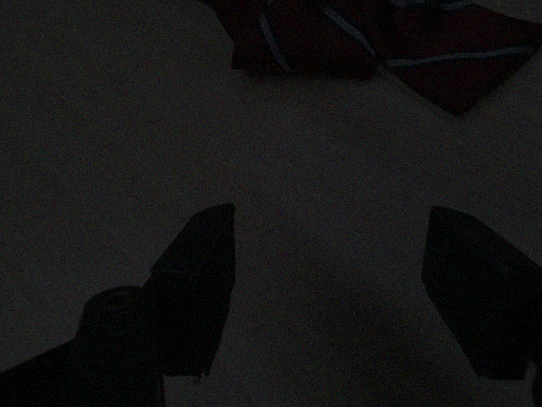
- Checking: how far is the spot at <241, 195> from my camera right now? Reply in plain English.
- It's 0.158 m away.
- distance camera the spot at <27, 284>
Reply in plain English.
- Estimated at 0.162 m.
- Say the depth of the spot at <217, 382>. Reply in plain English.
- 0.130 m or so.
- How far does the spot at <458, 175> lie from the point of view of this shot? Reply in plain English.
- It's 0.141 m away.
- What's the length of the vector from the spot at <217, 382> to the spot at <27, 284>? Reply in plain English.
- About 0.094 m.
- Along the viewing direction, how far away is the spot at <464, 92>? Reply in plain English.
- It's about 0.149 m away.
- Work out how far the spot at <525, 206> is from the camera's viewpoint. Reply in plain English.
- It's 0.131 m away.
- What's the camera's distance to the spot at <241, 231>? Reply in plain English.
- It's 0.152 m away.
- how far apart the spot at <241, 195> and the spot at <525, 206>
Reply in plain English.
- Just about 0.111 m.
